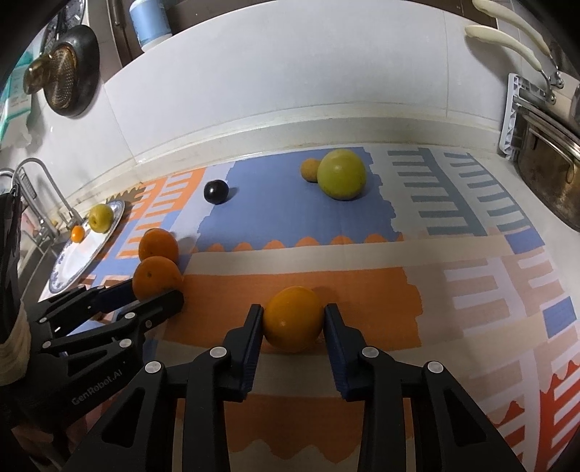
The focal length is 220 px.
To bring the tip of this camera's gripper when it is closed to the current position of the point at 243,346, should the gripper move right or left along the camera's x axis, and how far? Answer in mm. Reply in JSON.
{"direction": "left", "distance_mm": 21}

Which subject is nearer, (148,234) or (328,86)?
(148,234)

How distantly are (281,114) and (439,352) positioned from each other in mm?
345

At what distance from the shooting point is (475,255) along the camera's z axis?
0.464ft

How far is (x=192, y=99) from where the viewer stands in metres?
0.273

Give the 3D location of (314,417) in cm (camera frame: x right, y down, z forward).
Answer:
(1.1, 9.0, 9.6)

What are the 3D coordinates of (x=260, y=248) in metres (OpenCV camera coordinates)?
(-0.028, -0.001, 0.188)

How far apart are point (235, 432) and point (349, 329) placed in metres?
0.090

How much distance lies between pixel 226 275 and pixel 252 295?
0.108ft

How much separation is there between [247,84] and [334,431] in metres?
0.392

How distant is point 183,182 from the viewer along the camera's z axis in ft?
1.026

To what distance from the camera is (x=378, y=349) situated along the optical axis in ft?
0.248

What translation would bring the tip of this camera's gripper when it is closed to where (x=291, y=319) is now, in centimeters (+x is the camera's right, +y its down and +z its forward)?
(-0.2, -0.3, -2.4)

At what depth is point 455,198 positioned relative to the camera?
19.1 cm

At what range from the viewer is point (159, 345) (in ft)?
0.451

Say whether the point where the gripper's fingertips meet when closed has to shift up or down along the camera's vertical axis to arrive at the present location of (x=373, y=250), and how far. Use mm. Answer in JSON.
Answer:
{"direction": "up", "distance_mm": 36}

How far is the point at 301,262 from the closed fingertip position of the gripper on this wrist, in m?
0.049

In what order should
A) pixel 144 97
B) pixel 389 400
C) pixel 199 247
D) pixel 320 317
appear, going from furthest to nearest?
pixel 144 97 → pixel 199 247 → pixel 320 317 → pixel 389 400

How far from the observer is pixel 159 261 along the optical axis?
5.85 inches

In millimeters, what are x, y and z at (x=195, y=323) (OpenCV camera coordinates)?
(-72, 54, 148)

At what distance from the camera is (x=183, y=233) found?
0.741ft

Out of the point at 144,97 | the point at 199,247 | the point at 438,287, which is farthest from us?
the point at 144,97

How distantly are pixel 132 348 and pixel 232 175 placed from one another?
0.259 m

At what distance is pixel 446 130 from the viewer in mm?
259

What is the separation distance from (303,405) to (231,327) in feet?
0.232

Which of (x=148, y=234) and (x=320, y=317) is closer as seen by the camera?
(x=320, y=317)
